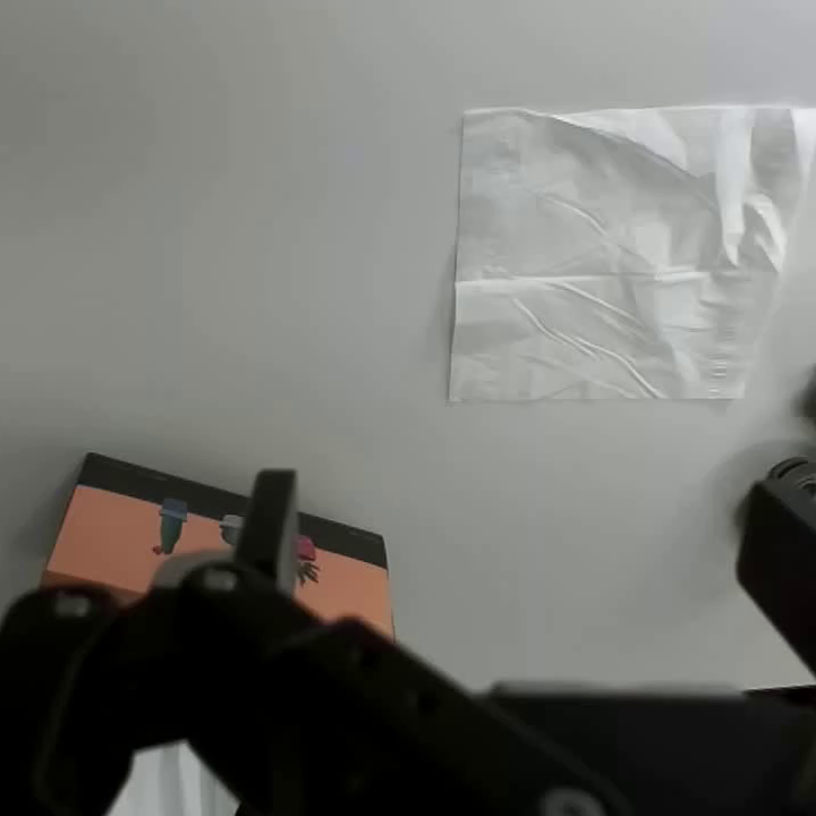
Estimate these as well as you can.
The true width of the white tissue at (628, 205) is 0.216 meters.
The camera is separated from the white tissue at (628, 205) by 0.522 meters.
